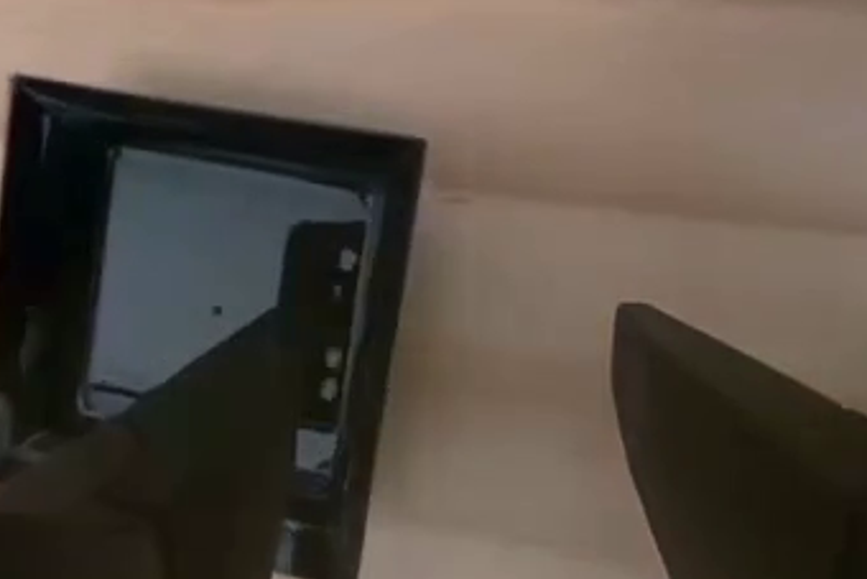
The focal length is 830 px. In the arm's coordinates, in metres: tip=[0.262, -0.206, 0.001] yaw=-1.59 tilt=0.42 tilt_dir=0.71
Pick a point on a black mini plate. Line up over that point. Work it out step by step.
Black mini plate: at (169, 195)
Where the gripper would land: (488, 318)
Offset right in the image: about -0.049 m
Offset up in the image: about 0.018 m
Image right, in the arm's axes = (cos(yaw), sin(yaw)) = (cos(-1.59), sin(-1.59)) = (-0.019, -1.000)
Image up, in the arm's axes = (-sin(yaw), cos(yaw)) = (1.000, -0.019)
Move = offset right * image right + offset up * image up = -0.049 * (-0.019, -1.000) + 0.018 * (1.000, -0.019) = (0.019, 0.049) m
Goal = tip + move = (0.262, -0.206) + (0.019, 0.049) = (0.281, -0.157) m
Length of the move = sqrt(0.019^2 + 0.049^2) = 0.053 m
Lined up before moving (within 0.02 m)? 0.053 >= 0.02, so no
